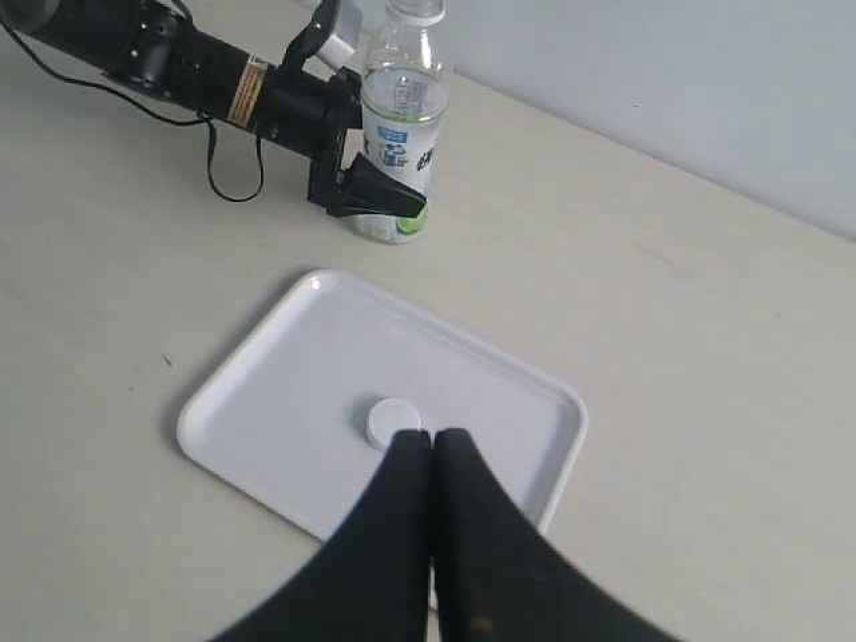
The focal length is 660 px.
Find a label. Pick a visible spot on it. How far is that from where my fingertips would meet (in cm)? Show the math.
Where the fingertips would meet: pixel (434, 478), depth ≈ 12.0 cm
Label: pixel (254, 74), depth ≈ 47.4 cm
Forward = object depth - fingertip depth = 47.4 - 12.0 = 35.4 cm
Right of the fingertips ≈ -12.4 cm
Down from the fingertips ≈ -19.1 cm
Straight-line distance = √(forward² + right² + down²) = √(35.4² + (-12.4)² + (-19.1)²) = 42.1 cm
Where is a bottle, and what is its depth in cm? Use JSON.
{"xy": [405, 96], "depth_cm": 47.4}
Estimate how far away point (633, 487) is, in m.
0.468
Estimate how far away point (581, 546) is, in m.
0.440
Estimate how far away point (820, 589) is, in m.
0.440
